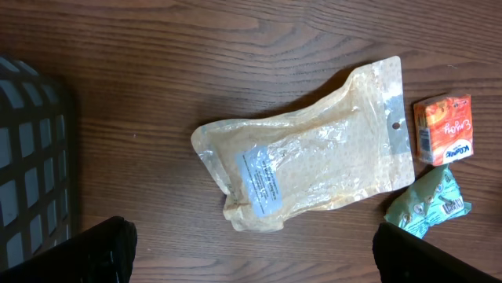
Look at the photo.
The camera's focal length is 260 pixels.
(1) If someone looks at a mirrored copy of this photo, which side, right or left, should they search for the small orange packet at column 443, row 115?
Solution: left
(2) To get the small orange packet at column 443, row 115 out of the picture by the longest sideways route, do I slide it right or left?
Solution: left
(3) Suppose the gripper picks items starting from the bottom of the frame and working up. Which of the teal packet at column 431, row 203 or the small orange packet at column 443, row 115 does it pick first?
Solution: the teal packet
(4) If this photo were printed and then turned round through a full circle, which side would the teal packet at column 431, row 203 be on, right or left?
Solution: right
